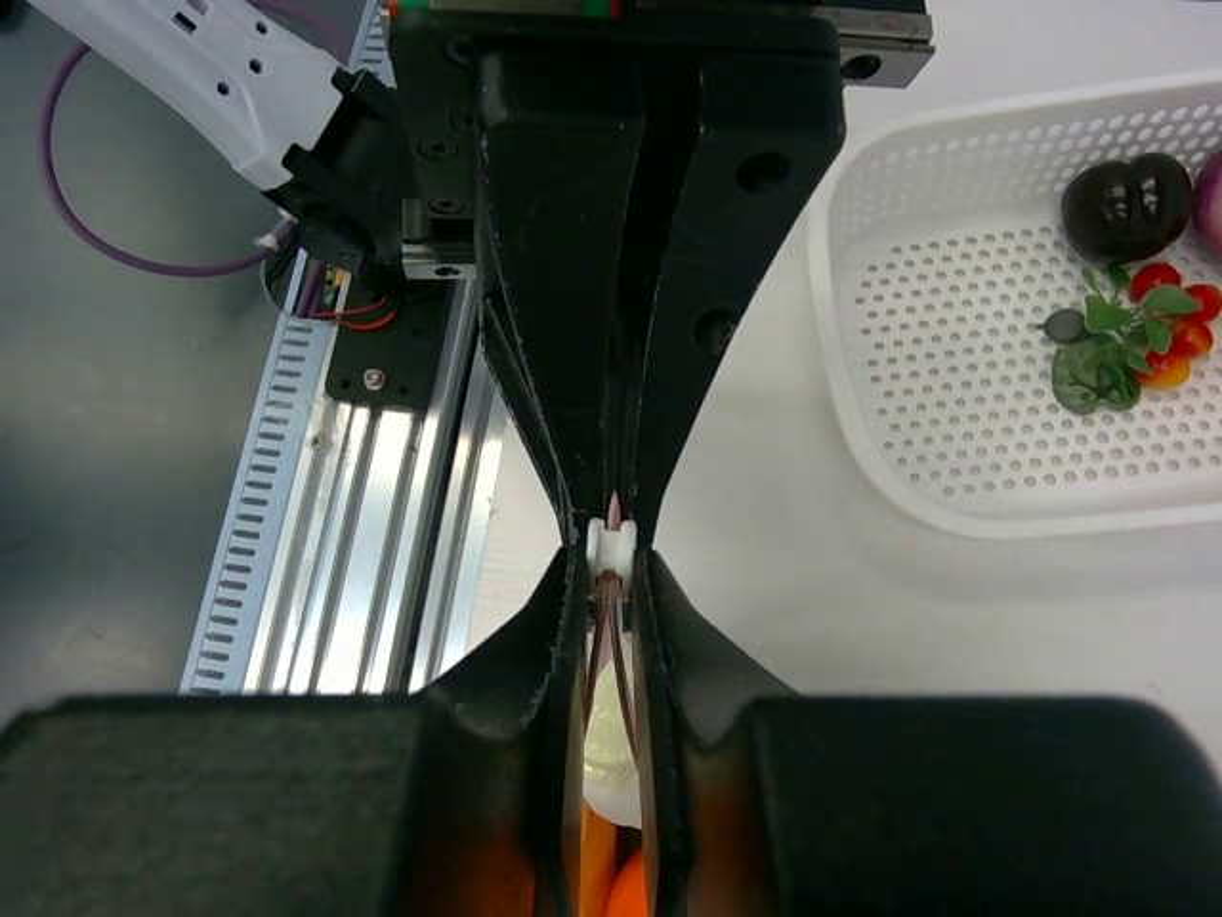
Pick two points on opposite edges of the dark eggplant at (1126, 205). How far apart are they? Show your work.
Real span: about 5.8 cm
Edge pixels: (1118, 160), (1136, 260)
Span in the image = sqrt((1136 - 1118)^2 + (260 - 160)^2) = 102 px
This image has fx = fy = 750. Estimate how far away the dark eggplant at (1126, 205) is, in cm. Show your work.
Distance = focal length * real span / span in the image = 750 * 5.8 / 102 = 42.6 cm
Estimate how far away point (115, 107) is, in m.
0.56
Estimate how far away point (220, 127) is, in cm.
34.1
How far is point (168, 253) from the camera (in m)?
0.53
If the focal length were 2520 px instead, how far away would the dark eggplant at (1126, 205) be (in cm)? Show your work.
Distance = focal length * real span / span in the image = 2520 * 5.8 / 102 = 143.3 cm
